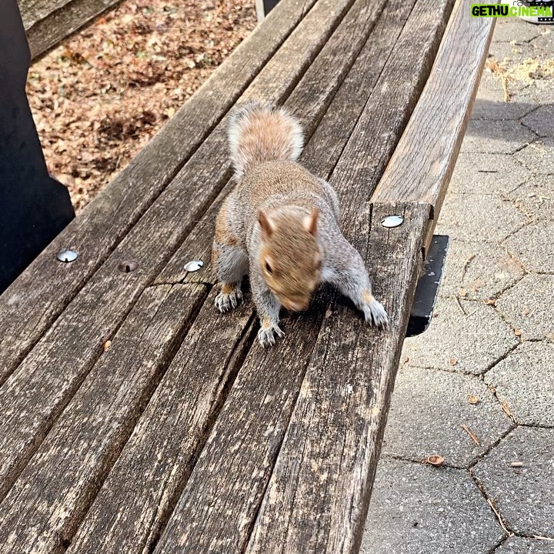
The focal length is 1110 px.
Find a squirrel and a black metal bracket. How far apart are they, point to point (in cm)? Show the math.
Squirrel: pixel (281, 226), depth ≈ 118.0 cm
Black metal bracket: pixel (428, 286), depth ≈ 126.4 cm
Difference across the image ≈ 18.0 cm
Depth difference = 126.4 − 118.0 = 8.4 cm
Distance = √(difference across the image² + depth difference²) = √(18.0² + 8.4²) = 19.9 cm
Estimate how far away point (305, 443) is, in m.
1.038
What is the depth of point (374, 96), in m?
1.560
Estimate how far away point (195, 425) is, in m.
1.081
